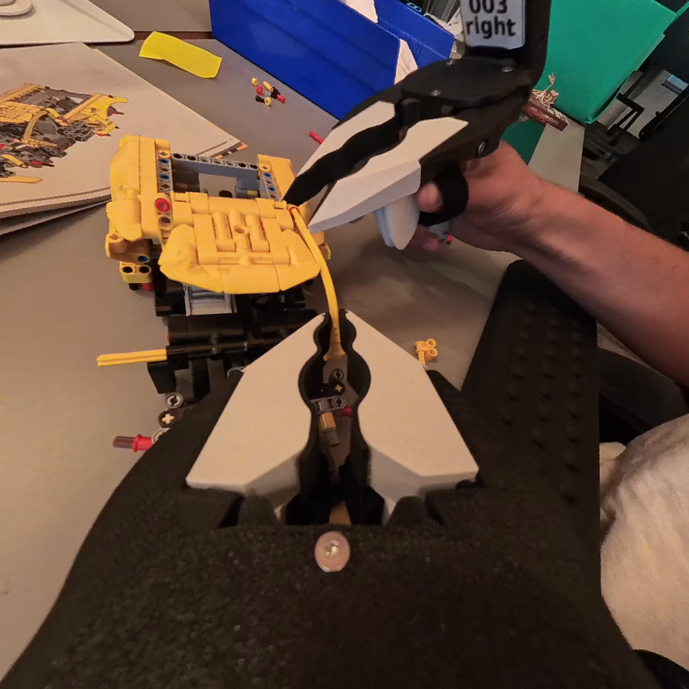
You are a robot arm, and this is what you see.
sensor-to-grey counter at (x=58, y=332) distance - 16 cm
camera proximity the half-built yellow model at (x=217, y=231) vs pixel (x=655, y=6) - the half-built yellow model at (x=217, y=231)
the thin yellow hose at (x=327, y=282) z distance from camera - 15 cm
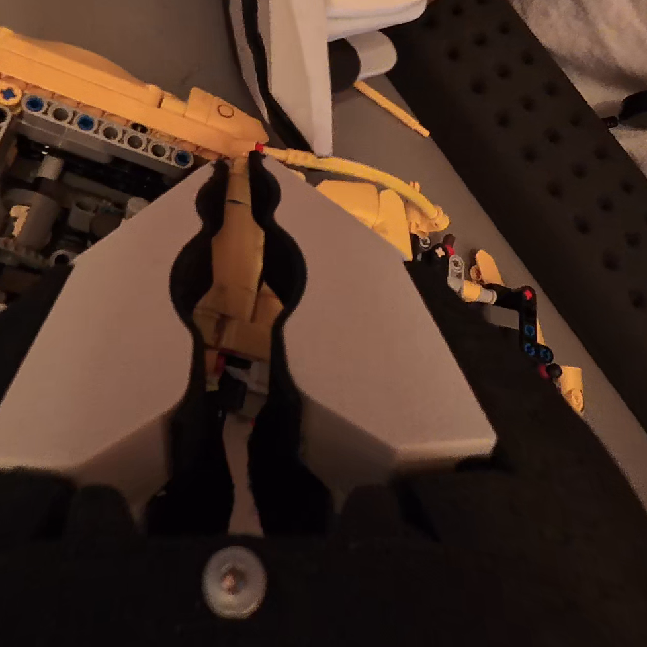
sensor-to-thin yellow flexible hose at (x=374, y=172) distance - 16 cm
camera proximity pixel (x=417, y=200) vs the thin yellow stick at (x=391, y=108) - pixel (x=417, y=200)
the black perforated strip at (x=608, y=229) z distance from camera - 29 cm
